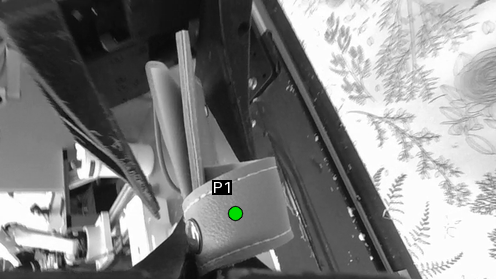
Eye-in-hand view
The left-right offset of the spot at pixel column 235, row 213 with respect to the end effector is 0.010 metres to the right.
